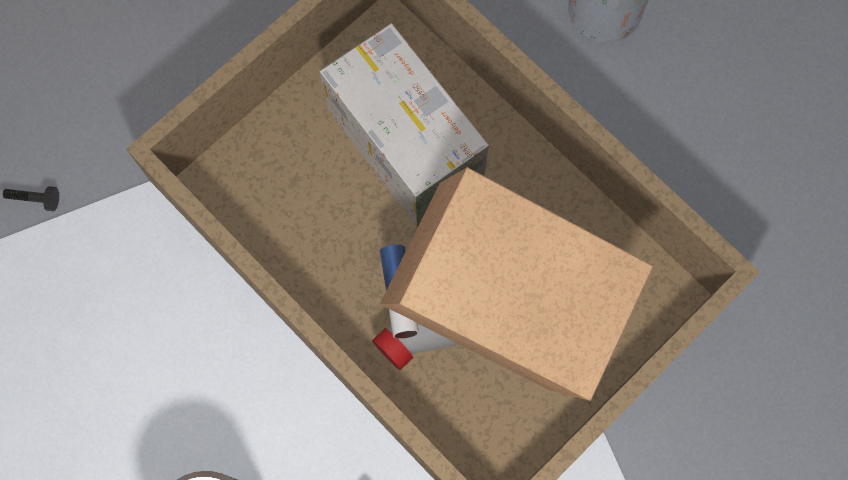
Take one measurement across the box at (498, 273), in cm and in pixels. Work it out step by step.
True span ≈ 15.1 cm
Edges: (416, 232), (620, 335)
Apparent span = √((620 - 416)² + (335 - 232)²) = 229 px
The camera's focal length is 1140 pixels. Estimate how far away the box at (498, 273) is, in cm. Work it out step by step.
Distance = focal length · true span / apparent span = 1140 · 15.1 / 229 = 75.2 cm
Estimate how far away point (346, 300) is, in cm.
86.4
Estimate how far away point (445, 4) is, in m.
0.856
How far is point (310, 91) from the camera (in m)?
0.910
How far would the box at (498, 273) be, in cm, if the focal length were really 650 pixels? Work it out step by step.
Distance = focal length · true span / apparent span = 650 · 15.1 / 229 = 42.9 cm
